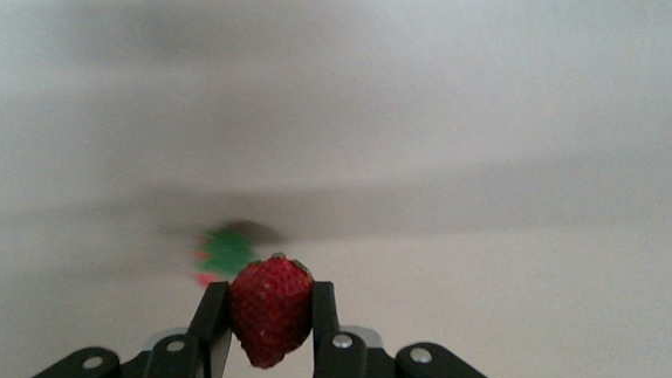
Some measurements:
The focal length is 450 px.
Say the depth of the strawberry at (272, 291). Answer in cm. 14.1 cm
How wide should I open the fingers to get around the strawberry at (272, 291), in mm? 26 mm
